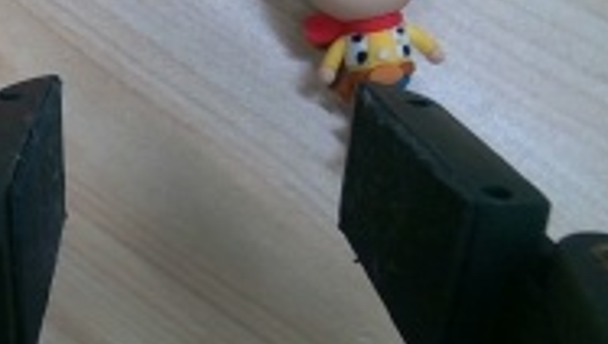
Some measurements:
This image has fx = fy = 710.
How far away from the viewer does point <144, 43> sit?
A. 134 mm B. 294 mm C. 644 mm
A
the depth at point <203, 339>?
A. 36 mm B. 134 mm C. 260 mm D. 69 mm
B
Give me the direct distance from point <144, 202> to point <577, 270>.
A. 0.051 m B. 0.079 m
B
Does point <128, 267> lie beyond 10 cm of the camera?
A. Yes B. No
A
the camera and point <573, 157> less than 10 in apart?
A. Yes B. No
A
